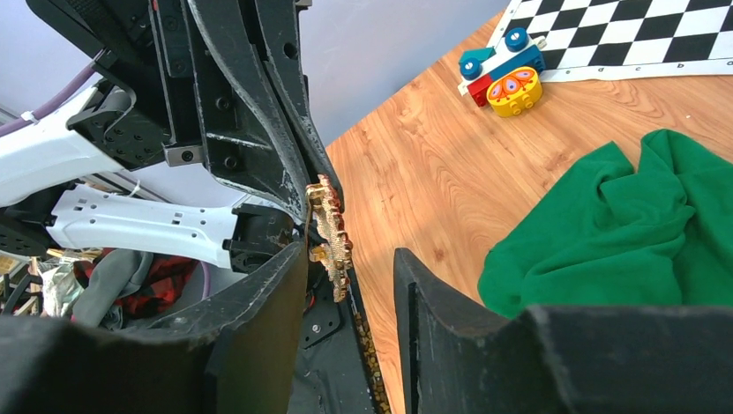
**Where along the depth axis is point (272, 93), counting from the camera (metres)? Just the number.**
0.164

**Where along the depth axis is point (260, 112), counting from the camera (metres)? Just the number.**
0.159

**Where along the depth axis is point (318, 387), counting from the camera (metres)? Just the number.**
0.451

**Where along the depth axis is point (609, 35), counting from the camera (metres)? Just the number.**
0.464

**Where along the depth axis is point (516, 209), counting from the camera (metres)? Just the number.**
0.422

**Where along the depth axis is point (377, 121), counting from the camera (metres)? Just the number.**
0.668

